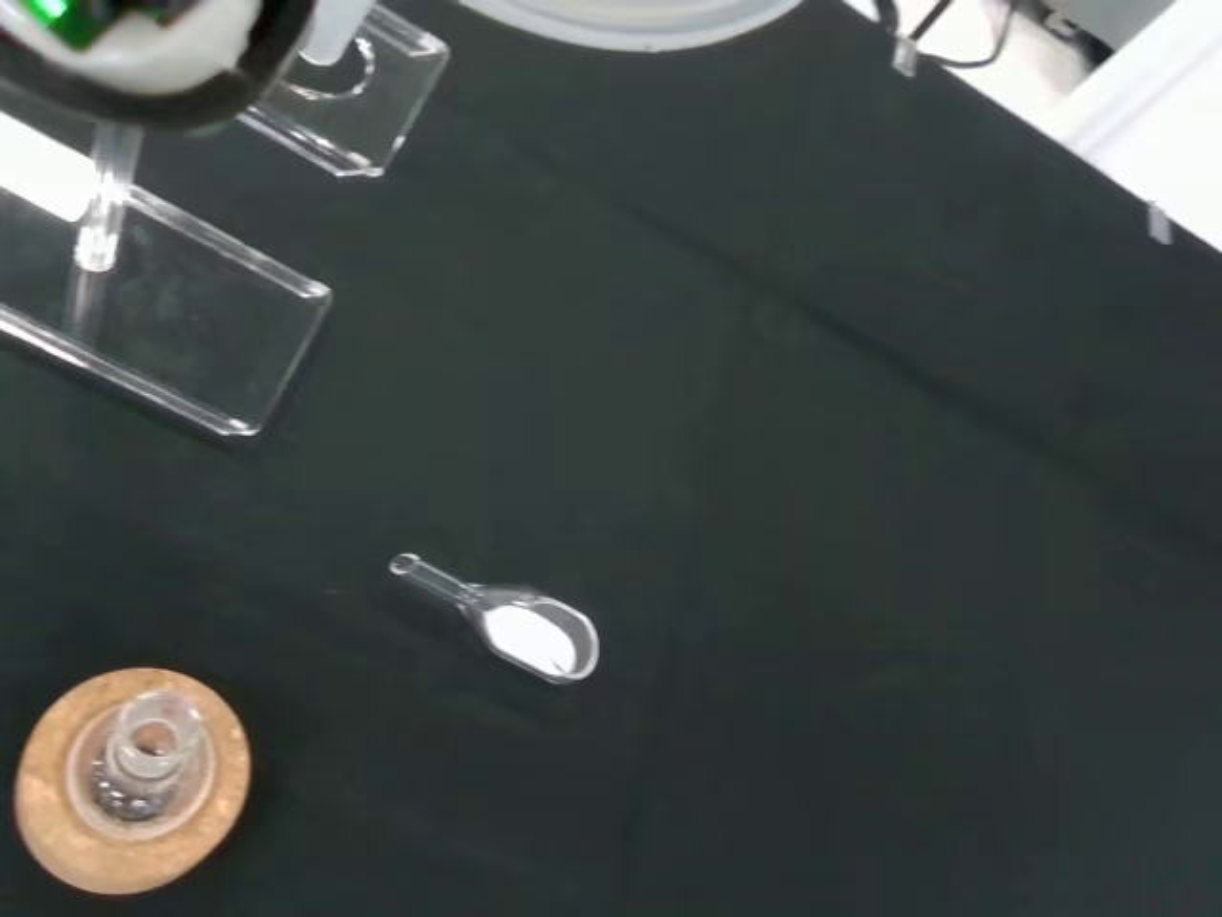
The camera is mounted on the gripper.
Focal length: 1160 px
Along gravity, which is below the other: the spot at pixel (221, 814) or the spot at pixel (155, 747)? the spot at pixel (221, 814)
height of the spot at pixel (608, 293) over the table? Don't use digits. zero inches
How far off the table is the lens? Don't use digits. nineteen inches
